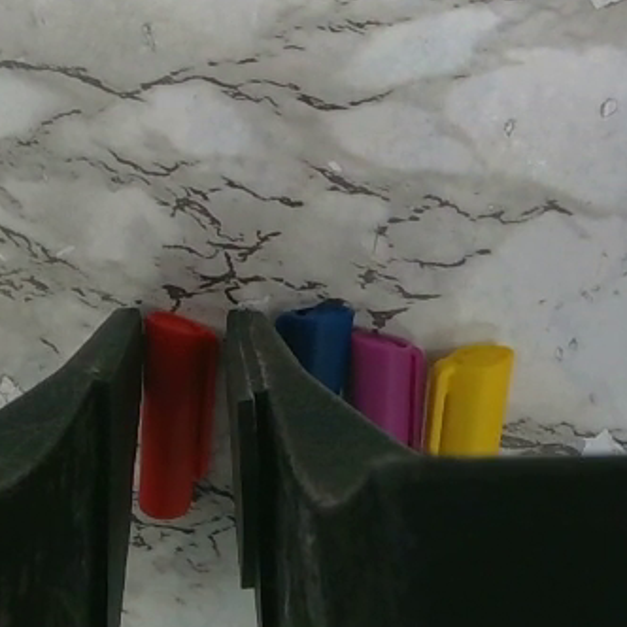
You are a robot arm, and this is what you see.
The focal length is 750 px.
Which side of the red cap at (174, 408), right or left in the camera view, faces away from the blue cap at (320, 342)?
[A] left [B] right
A
A hand reaching in from which edge of the photo is more likely to knock the red cap at (174, 408), right or left?
[A] right [B] left
B
